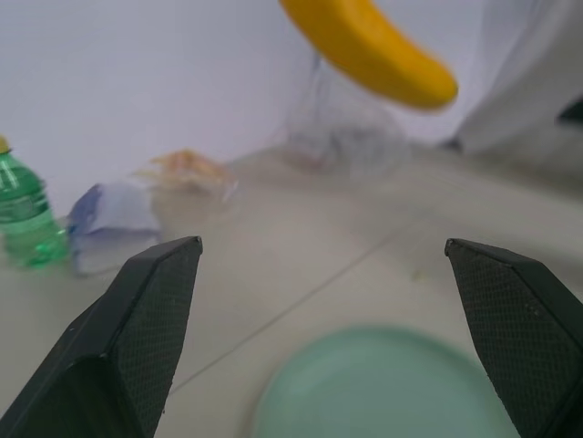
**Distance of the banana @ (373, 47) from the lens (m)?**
0.195 metres

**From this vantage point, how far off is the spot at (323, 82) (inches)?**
28.5 inches

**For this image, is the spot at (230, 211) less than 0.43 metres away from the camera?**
no

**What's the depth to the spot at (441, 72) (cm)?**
22.0 centimetres

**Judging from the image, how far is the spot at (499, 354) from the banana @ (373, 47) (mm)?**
170 millimetres

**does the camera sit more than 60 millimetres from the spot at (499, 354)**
yes

